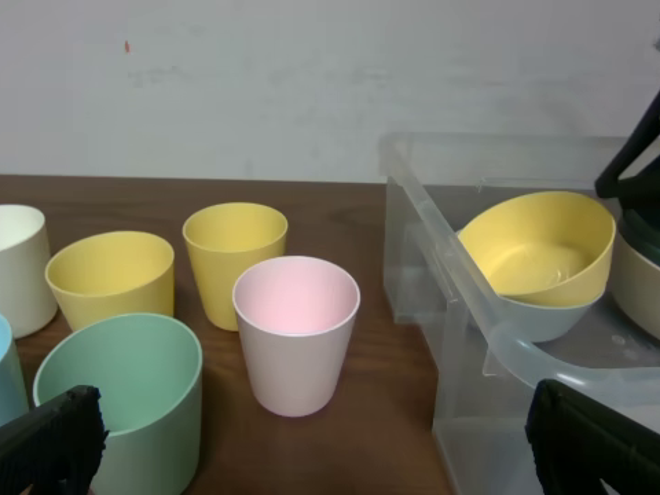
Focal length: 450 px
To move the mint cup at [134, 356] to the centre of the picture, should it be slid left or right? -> right
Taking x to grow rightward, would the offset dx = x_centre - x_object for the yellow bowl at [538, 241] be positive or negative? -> negative
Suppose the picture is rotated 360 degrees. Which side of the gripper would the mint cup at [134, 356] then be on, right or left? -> left
